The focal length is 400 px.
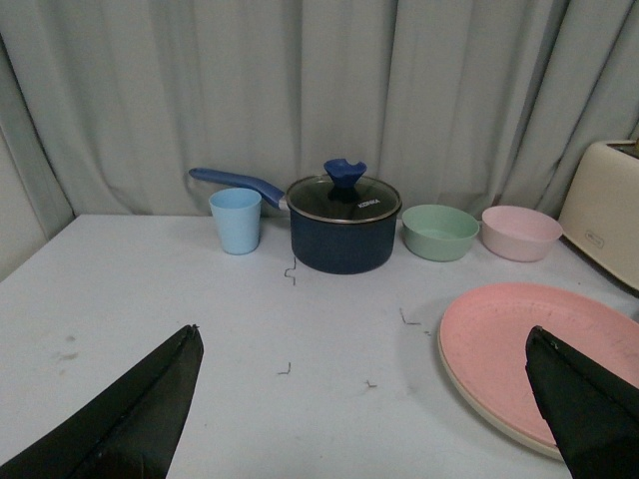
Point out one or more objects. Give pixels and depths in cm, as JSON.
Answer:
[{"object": "pink plate", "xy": [499, 344], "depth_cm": 44.3}]

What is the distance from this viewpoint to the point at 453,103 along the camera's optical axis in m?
0.575

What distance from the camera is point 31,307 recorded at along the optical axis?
50.7 cm

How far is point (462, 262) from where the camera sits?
1.988 ft

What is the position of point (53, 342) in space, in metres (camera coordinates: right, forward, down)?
(-0.306, 0.454, 0.112)

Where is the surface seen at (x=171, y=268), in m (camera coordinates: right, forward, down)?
(-0.216, 0.581, 0.034)

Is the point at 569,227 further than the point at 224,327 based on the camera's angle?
Yes

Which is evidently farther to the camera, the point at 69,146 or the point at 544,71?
the point at 69,146

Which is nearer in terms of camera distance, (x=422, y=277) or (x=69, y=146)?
(x=422, y=277)

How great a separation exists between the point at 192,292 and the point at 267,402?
0.692ft

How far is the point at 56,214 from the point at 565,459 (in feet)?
2.527

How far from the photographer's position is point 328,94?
57.3 cm

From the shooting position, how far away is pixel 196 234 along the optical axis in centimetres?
66.8

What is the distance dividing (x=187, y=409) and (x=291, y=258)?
20.30 inches

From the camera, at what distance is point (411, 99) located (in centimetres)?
57.1

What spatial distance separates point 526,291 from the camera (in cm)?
48.8

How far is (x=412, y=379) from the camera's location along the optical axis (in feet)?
1.347

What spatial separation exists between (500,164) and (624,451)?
63.1cm
